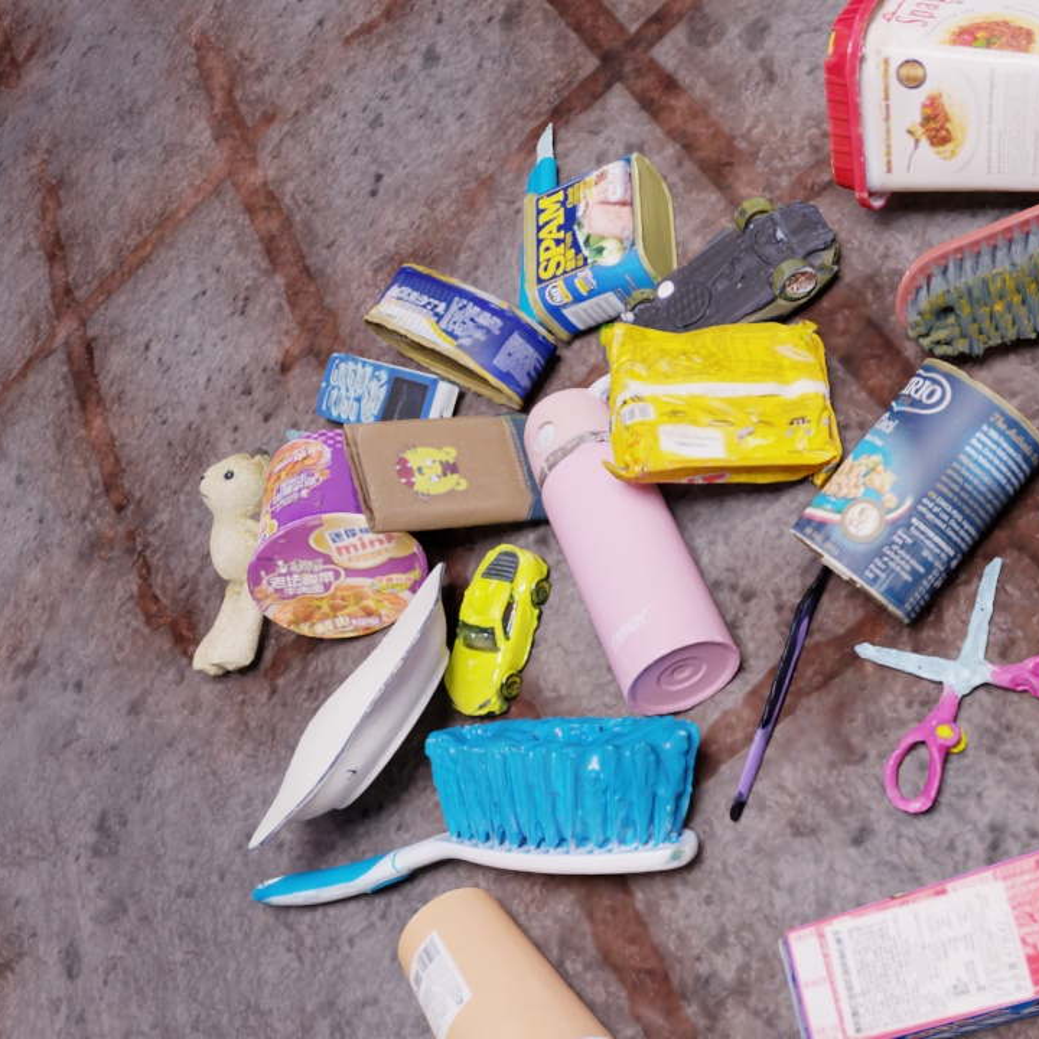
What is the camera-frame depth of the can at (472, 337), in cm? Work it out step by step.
Opposite edges: (386, 288), (539, 376)
Real size across the line of sight: about 11.7 cm
Size in pixels = sqrt((539 - 386)^2 + (376 - 288)^2) = 177 px
Focal length: about 1320 px
Depth = focal length * real size / size in pixels = 1320 * 11.7 / 177 = 87.3 cm
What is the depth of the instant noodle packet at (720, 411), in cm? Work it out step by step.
Opposite edges: (607, 402), (831, 402)
Real size across the line of sight: about 12.3 cm
Size in pixels = 831 - 607 = 224 px
Depth = focal length * real size / size in pixels = 1320 * 12.3 / 224 = 72.5 cm
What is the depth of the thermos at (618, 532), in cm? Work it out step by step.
Opposite edges: (541, 399), (695, 706)
Real size across the line of sight: about 19.2 cm
Size in pixels = sqrt((695 - 541)^2 + (706 - 399)^2) = 343 px
Depth = focal length * real size / size in pixels = 1320 * 19.2 / 343 = 73.9 cm
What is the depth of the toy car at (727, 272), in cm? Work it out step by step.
Opposite edges: (617, 321), (838, 242)
Real size across the line of sight: about 14.0 cm
Size in pixels = sqrt((838 - 617)^2 + (321 - 242)^2) = 235 px
Depth = focal length * real size / size in pixels = 1320 * 14.0 / 235 = 78.6 cm
